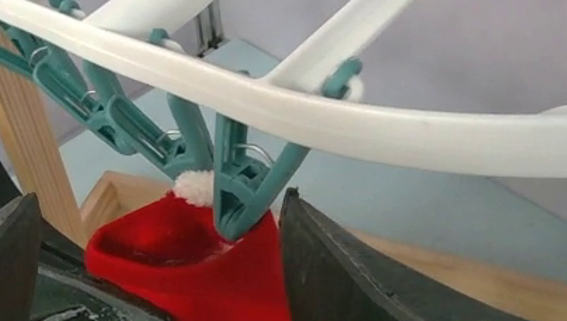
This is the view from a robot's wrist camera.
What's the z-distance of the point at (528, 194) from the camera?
705 millimetres
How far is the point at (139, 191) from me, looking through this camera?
672 millimetres
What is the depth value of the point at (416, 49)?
695 millimetres
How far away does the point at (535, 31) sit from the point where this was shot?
584 millimetres
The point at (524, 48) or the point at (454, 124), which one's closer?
The point at (454, 124)
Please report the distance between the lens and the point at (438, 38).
666 millimetres
